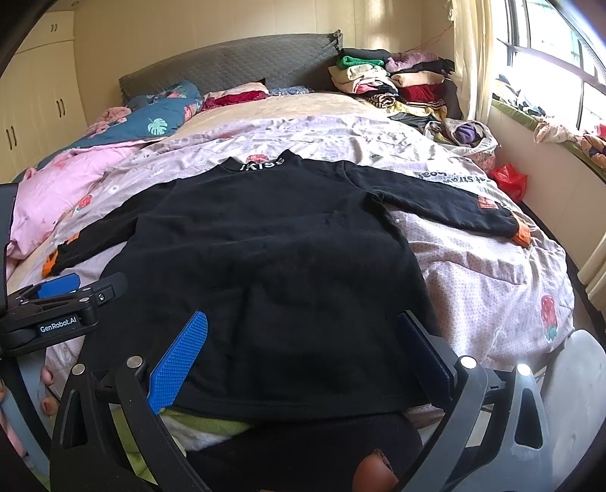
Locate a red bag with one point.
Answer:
(509, 180)

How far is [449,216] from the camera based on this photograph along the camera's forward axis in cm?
31.4

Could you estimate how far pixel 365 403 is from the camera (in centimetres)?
16.4

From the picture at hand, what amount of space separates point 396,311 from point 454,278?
87 mm

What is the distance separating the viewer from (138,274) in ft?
0.83

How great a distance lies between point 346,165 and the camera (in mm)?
440

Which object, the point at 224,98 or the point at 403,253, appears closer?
the point at 403,253

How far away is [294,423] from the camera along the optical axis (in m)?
0.16

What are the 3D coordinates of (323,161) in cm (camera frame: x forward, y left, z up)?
(46.3, -4.7, 18.3)

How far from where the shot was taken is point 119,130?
0.72m

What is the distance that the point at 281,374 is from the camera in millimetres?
188

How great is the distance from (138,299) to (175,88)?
195.5 centimetres

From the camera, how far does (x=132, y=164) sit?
0.59m

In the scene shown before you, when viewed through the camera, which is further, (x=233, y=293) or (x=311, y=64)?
(x=311, y=64)

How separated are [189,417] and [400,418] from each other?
19.6 centimetres

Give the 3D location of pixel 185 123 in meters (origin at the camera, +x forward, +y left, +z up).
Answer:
(1.159, 0.718, 0.770)

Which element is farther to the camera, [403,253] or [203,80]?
[203,80]

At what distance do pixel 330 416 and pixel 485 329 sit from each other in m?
0.19
